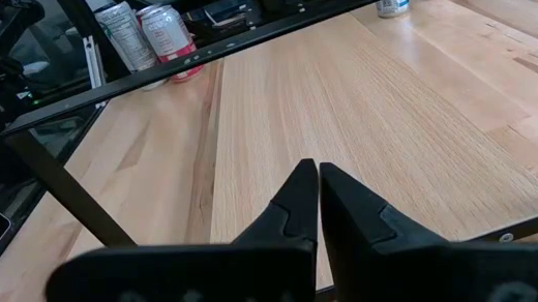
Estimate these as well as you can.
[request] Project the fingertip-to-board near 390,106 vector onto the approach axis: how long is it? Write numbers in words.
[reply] Seventeen centimetres
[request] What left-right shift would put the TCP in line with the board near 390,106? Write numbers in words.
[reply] Right by seven centimetres
